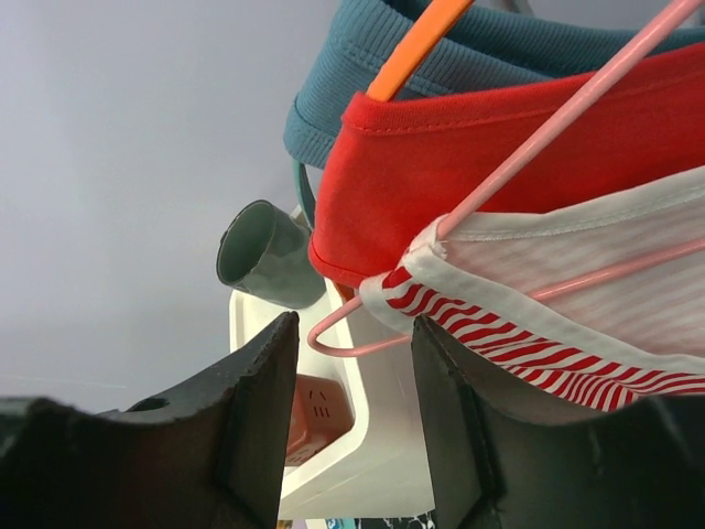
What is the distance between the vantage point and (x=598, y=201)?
131mm

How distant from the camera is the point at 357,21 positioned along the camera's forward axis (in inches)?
4.79

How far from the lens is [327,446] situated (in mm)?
325

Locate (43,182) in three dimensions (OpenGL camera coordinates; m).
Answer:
(-0.335, 0.093, -0.455)

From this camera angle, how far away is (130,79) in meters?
0.414

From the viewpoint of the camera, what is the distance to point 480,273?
0.149 meters

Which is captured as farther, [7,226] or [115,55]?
[7,226]

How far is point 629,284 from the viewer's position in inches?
6.35

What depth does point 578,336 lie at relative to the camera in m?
0.165

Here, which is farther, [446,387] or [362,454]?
[362,454]

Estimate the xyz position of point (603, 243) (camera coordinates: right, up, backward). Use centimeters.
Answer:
(8.4, 0.9, -14.6)

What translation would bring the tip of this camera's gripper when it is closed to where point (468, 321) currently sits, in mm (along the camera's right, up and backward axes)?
(44, 0, -15)

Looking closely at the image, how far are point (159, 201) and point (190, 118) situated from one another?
11.1cm

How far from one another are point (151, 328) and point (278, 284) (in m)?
0.335

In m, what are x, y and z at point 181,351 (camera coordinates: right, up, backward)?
(-0.285, -0.133, -0.697)

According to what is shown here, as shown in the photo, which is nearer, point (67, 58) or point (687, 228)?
point (687, 228)

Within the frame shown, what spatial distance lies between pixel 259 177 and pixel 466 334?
0.411 metres

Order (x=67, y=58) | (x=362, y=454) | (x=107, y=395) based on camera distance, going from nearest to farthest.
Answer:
(x=362, y=454)
(x=67, y=58)
(x=107, y=395)

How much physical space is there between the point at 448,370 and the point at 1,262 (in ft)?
1.970

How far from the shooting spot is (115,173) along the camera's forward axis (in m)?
0.470

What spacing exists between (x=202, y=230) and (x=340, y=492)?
352 millimetres

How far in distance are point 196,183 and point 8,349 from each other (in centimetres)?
37.3

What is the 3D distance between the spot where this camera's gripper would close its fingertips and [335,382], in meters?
0.231

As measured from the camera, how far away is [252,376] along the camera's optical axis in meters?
0.091

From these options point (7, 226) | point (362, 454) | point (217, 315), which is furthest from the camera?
point (217, 315)

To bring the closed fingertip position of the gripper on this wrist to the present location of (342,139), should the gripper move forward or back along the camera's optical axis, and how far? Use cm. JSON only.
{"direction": "back", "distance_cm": 2.4}

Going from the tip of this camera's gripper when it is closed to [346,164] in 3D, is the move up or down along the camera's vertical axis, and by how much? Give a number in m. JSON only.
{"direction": "up", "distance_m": 0.051}
